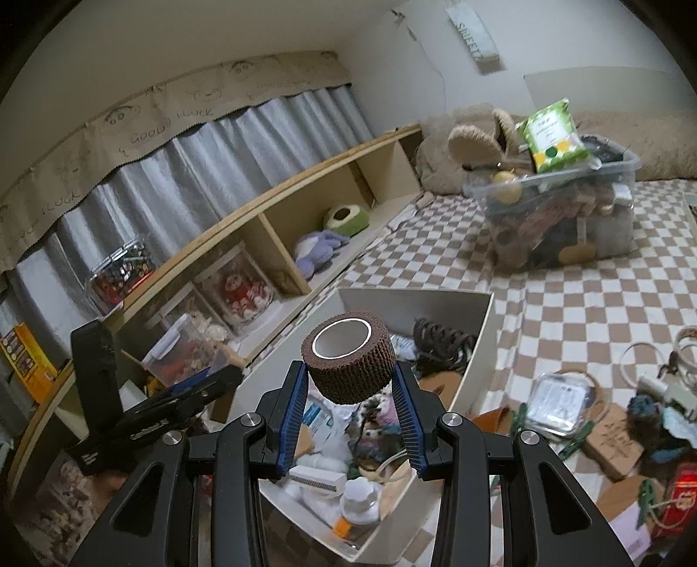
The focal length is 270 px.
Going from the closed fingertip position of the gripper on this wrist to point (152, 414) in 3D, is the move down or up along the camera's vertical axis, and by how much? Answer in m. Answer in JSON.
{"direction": "down", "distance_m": 0.039}

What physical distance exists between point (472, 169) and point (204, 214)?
80.4 centimetres

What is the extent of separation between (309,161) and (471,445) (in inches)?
46.22

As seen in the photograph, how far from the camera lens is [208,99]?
0.682m

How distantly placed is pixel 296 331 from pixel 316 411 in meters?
0.126

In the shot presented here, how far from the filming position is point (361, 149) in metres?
0.805

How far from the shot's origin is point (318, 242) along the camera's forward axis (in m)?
0.834

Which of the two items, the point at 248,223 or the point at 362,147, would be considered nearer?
the point at 248,223

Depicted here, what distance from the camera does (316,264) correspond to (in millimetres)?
779

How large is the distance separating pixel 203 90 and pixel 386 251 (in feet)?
3.005

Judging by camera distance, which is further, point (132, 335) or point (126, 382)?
point (132, 335)

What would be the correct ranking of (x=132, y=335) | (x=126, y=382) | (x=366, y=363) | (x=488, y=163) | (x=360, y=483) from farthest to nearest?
(x=132, y=335), (x=126, y=382), (x=488, y=163), (x=360, y=483), (x=366, y=363)

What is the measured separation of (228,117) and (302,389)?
1097 millimetres

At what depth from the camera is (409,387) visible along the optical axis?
3.77 inches

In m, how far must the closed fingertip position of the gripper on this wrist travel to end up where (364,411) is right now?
0.168

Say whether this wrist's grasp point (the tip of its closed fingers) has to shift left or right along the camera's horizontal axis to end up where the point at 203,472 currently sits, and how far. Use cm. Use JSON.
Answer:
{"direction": "left", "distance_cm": 4.7}

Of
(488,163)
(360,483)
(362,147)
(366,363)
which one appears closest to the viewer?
(366,363)

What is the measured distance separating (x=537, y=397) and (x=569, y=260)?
0.324 m

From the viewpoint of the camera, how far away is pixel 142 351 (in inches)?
19.86

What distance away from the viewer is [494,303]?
28.4 cm

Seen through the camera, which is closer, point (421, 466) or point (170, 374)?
point (421, 466)

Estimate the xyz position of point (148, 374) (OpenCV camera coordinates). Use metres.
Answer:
(-0.558, 0.205, 0.563)

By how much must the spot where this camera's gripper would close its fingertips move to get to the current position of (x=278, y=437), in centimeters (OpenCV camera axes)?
(-2.3, 0.5, -5.7)

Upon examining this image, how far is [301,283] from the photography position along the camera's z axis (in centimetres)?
69.0

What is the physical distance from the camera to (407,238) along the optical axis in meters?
0.789

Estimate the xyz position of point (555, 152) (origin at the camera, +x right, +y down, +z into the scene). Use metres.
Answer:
(0.333, -0.239, 0.293)

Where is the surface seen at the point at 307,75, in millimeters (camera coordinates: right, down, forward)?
(-213, -1087, 955)
